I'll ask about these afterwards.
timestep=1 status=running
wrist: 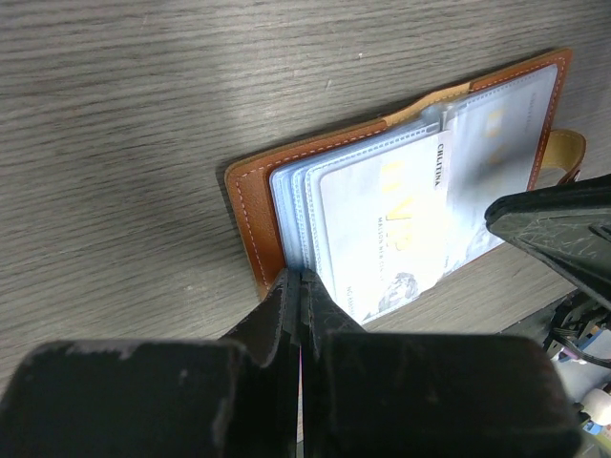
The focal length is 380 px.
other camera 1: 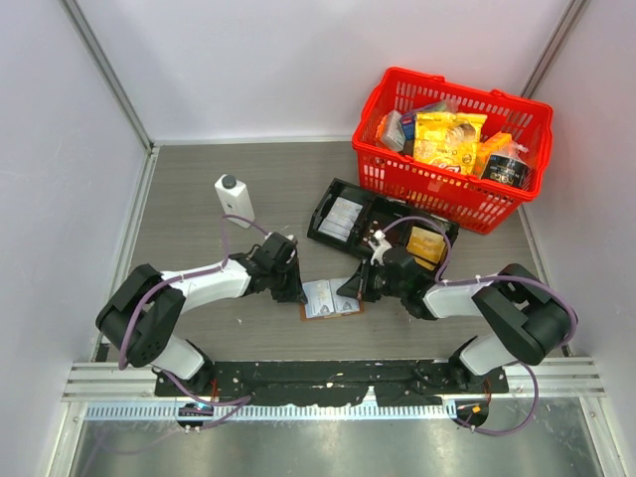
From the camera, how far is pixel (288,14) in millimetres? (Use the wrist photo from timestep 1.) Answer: Maybe 102 mm.
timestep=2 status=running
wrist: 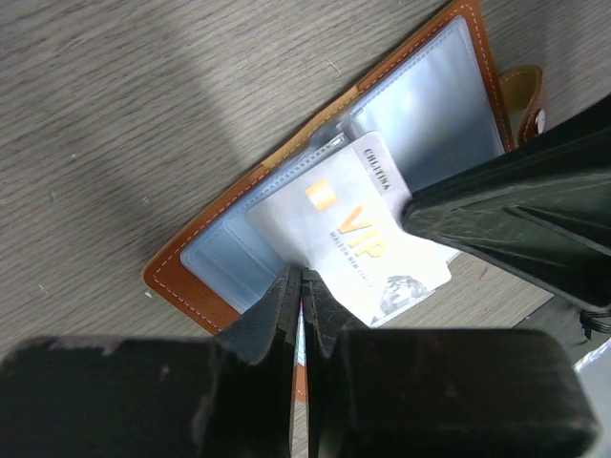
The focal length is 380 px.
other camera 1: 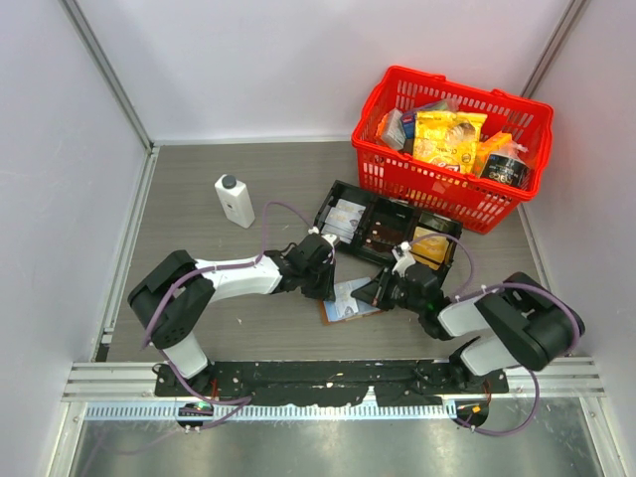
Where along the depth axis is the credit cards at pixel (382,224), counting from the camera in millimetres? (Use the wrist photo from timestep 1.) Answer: I'd say 147 mm.
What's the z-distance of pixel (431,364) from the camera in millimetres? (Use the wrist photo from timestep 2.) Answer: Approximately 32 mm.
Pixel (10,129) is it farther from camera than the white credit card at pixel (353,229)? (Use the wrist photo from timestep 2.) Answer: No
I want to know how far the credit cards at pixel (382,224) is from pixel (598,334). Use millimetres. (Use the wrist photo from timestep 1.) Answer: 420 mm or so.
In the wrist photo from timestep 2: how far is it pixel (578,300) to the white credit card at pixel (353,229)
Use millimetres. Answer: approx 86 mm
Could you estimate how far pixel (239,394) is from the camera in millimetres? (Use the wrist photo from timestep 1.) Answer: 36 mm from the camera.
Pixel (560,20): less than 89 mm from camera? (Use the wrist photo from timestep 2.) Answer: No
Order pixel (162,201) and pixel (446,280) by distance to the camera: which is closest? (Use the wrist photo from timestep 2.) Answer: Pixel (162,201), it seems.
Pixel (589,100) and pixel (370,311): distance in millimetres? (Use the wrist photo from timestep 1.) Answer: roughly 157 mm
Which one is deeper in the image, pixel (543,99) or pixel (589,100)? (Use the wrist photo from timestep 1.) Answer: Pixel (589,100) is farther.
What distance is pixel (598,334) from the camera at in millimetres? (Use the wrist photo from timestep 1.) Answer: About 417 mm from the camera.
